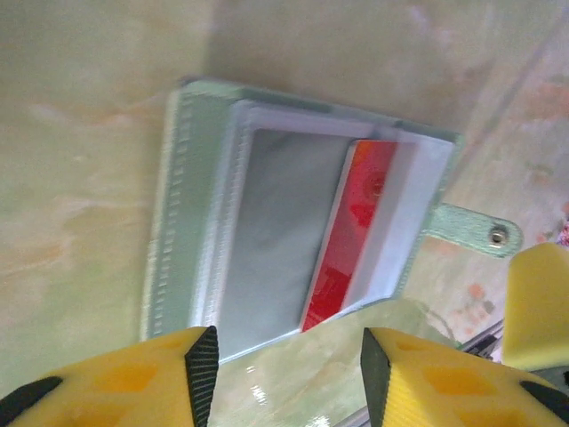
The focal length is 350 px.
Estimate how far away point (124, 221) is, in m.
0.095
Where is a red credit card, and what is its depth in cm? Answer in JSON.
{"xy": [350, 227], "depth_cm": 14.9}
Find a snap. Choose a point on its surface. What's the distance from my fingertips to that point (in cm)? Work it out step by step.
Where the fingertips would meet: at (288, 322), depth ≈ 9.5 cm
Snap: at (480, 233), depth ≈ 19.5 cm
Forward = object depth - fingertip depth = 19.5 - 9.5 = 10.0 cm
Right of the fingertips ≈ 10.9 cm
Down from the fingertips ≈ -1.8 cm
Straight-line distance = √(forward² + right² + down²) = √(10.0² + 10.9² + (-1.8)²) = 14.9 cm
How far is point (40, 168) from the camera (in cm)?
7.8
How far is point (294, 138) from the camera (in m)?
0.115
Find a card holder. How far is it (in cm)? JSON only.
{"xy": [191, 222], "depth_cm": 10.9}
